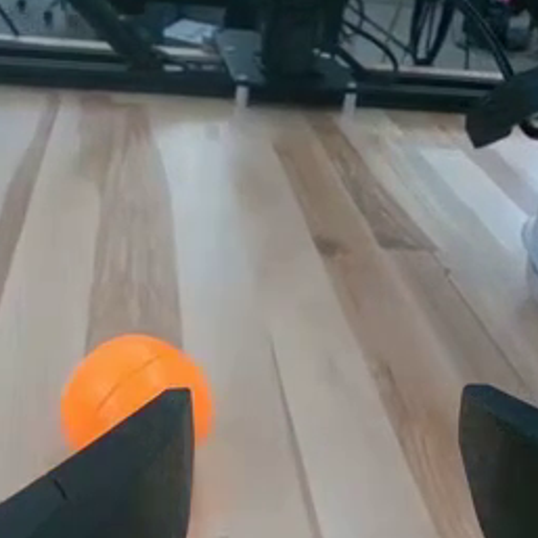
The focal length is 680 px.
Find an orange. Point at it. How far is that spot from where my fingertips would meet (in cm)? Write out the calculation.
Where the fingertips would meet: pixel (331, 412), depth ≈ 10.9 cm
Orange: pixel (132, 367), depth ≈ 23.0 cm
Ahead = object depth − fingertip depth = 23.0 − 10.9 = 12.1 cm
Right of the fingertips ≈ -5.5 cm
Down from the fingertips ≈ 0.5 cm
Straight-line distance = √(ahead² + right² + down²) = √(12.1² + (-5.5)² + 0.5²) = 13.3 cm
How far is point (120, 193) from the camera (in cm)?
45.2
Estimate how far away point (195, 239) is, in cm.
41.2
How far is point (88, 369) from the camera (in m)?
0.233
